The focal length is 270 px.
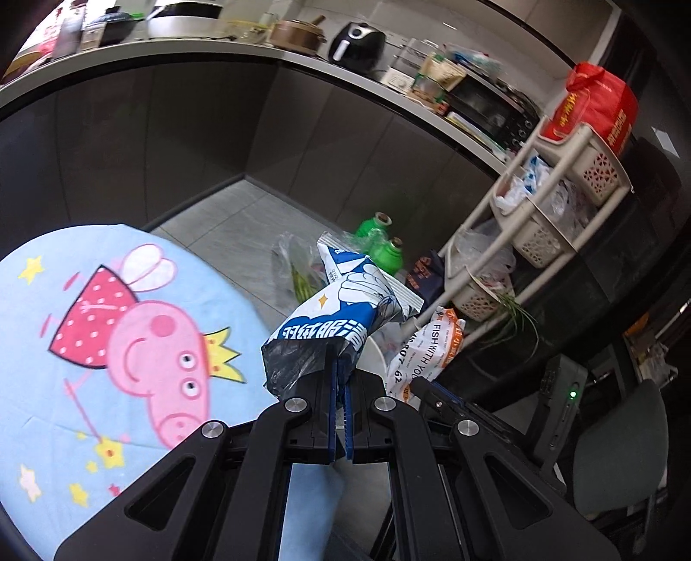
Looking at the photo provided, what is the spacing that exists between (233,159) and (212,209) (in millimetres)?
294

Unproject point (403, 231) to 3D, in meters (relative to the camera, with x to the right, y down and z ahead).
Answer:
(0.317, -0.289, 1.266)

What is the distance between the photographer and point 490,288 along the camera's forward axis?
77.1 cm

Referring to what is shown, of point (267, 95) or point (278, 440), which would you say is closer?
point (278, 440)

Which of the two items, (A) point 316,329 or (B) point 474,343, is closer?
(A) point 316,329

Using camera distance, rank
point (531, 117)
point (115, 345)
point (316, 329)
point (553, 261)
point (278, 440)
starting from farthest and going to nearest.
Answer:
point (531, 117) > point (553, 261) > point (115, 345) > point (316, 329) > point (278, 440)

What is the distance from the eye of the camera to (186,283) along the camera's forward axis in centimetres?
27.0

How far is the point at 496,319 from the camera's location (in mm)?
761

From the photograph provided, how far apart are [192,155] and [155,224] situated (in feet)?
1.111

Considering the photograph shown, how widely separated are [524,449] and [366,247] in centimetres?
84.7

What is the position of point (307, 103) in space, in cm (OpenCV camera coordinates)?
(-14.7, -87.2, 101.2)

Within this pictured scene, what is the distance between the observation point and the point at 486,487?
40mm

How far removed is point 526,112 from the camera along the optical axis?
2.685 feet

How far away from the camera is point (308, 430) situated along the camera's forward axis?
0.227 feet

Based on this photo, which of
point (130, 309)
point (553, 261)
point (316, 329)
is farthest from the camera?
point (553, 261)

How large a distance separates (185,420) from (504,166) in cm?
124.1

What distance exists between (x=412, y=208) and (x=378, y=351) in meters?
0.918

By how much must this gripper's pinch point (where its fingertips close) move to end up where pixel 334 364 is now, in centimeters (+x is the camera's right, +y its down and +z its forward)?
(-0.1, -0.8, -3.7)

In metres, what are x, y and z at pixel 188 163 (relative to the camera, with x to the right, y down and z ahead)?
(-0.638, -0.538, 0.898)

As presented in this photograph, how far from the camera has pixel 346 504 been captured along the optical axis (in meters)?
0.632

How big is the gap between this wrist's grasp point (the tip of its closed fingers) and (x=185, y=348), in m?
0.182

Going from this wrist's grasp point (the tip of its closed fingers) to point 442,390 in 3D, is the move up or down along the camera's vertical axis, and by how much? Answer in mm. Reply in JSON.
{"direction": "down", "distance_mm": 59}

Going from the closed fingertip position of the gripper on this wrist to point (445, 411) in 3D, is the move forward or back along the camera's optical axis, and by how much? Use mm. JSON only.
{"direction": "forward", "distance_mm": 60}

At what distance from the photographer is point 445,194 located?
106.4 cm

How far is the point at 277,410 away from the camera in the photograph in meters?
0.072

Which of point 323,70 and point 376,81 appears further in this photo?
point 376,81

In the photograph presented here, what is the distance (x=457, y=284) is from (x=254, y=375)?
2.267ft
